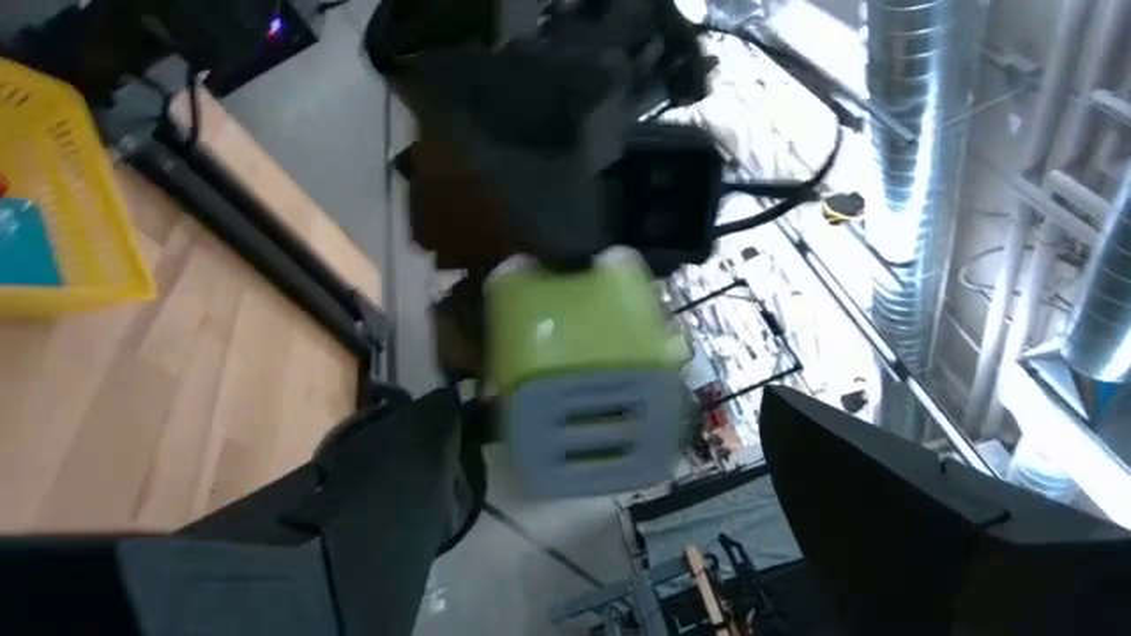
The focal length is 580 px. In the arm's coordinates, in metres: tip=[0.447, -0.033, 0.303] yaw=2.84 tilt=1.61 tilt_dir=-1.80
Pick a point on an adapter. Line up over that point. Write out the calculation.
Adapter: pixel (580, 382)
Going straight down, the gripper lands: below the picture
Gap right in the picture ≈ -0.013 m
Gap up in the picture ≈ -0.010 m, after correcting for the viewing angle (in raw pixels, the point is above the landing spot)
Picture right, in the arm's axes = (cos(yaw), sin(yaw)) = (cos(2.84), sin(2.84)) = (-0.955, 0.297)
Picture up, in the arm's axes = (-sin(yaw), cos(yaw)) = (-0.297, -0.955)
Move = gap right × picture right + gap up × picture up = -0.013 × (-0.955, 0.297) + (-0.010) × (-0.297, -0.955) = (0.015, 0.006) m
Target = tip + move = (0.447, -0.033) + (0.015, 0.006) = (0.462, -0.027) m
Length of the move = √(0.015² + 0.006²) = 0.016 m
Lined up already (within 0.02 m)? 0.016 < 0.02, so yes
